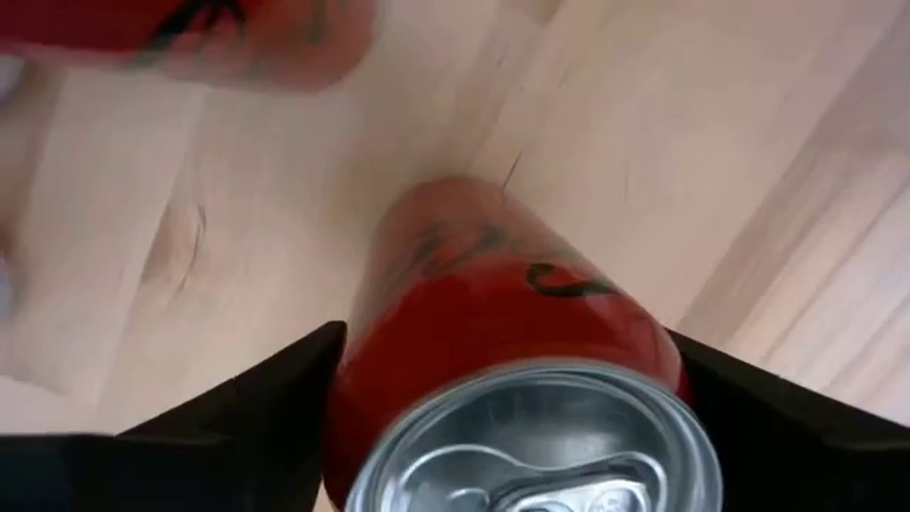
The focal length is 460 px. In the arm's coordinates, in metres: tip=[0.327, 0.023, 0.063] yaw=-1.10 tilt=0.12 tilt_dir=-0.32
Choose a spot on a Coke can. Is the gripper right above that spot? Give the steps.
Coke can: at (509, 391)
Where the gripper would land: (495, 337)
Offset right in the image ≈ -0.005 m (measured in the arm's xy plane; from this camera angle, the point appears right of the landing spot)
Offset up in the image ≈ 0.010 m (measured in the arm's xy plane; from this camera angle, the point appears below the landing spot)
Image right, in the arm's axes = (cos(yaw), sin(yaw)) = (cos(-1.10), sin(-1.10)) = (0.454, -0.891)
Image up, in the arm's axes = (-sin(yaw), cos(yaw)) = (0.891, 0.454)
Move = offset right × image right + offset up × image up = -0.005 × (0.454, -0.891) + 0.010 × (0.891, 0.454) = (0.007, 0.009) m
New position = tip + move = (0.327, 0.023) + (0.007, 0.009) = (0.334, 0.032) m
Distance to move = √(0.007² + 0.009²) = 0.011 m
Lined up (within 0.02 m)? 0.011 < 0.02, so yes
